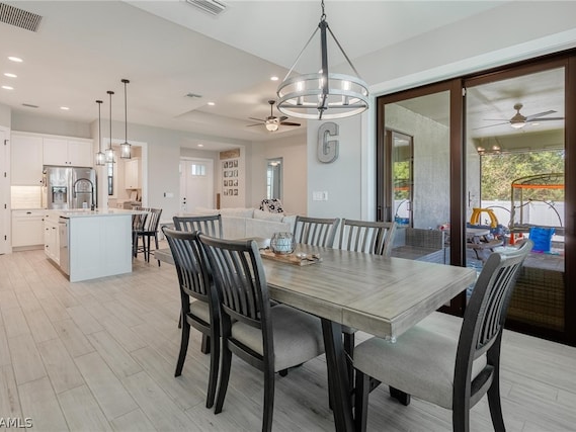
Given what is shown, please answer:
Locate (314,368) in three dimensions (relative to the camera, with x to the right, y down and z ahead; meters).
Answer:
(0.18, 1.06, 2.14)

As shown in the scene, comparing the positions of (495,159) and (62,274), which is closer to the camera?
(495,159)

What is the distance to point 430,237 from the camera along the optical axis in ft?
10.8

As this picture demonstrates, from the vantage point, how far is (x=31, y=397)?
1.80 meters

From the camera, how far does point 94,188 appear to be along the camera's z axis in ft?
23.0

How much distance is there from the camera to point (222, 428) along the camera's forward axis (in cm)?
158

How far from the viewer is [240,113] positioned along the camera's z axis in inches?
280

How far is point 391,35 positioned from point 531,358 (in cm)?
305

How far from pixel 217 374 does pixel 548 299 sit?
2.73 m

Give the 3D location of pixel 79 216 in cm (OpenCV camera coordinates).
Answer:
(-281, 0, 414)

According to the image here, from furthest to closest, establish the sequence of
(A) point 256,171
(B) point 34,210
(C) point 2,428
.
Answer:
(A) point 256,171 > (B) point 34,210 > (C) point 2,428

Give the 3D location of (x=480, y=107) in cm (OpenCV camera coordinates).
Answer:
(181, -102, 295)

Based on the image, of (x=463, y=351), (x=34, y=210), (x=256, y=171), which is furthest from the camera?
(x=256, y=171)

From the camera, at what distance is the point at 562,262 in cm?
251

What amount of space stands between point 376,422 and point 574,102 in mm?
2716

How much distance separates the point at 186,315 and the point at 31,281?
3.54 meters

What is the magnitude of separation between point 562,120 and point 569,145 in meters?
0.21

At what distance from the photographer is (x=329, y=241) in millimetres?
2629

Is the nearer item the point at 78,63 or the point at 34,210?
the point at 78,63

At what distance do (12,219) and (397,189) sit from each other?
24.0 ft

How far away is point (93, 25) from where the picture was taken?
3054 millimetres

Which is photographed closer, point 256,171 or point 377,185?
point 377,185

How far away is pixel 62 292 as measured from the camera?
12.2ft
